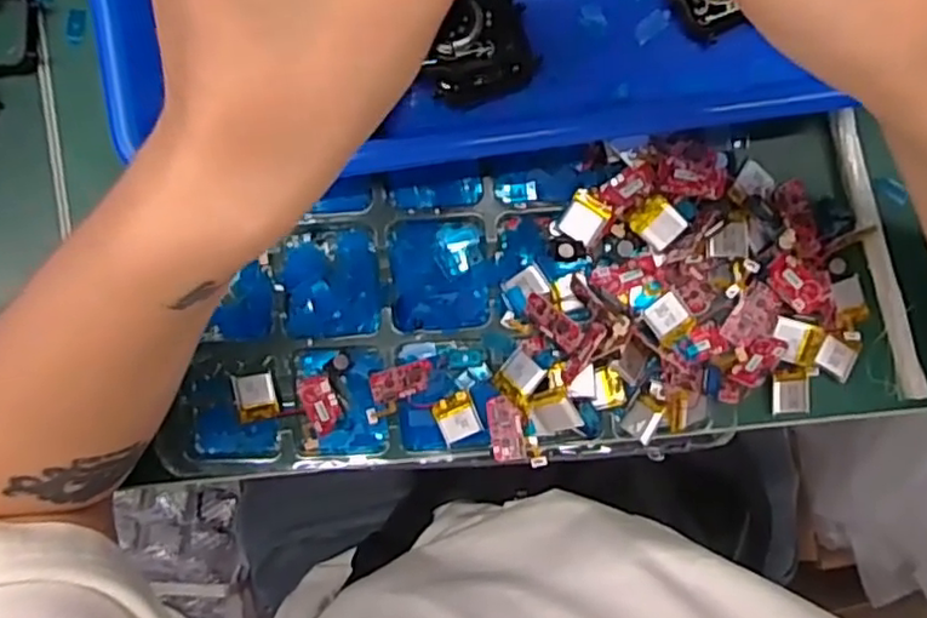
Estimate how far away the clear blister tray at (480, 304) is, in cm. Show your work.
Edges: (163, 424), (882, 326)
Actual size ≈ 32.5 cm
Size in pixels = sqrt((882 - 163)^2 + (424 - 326)^2) = 726 px
Focal length ≈ 750 px
Distance = focal length * actual size / size in pixels = 750 * 32.5 / 726 = 33.6 cm
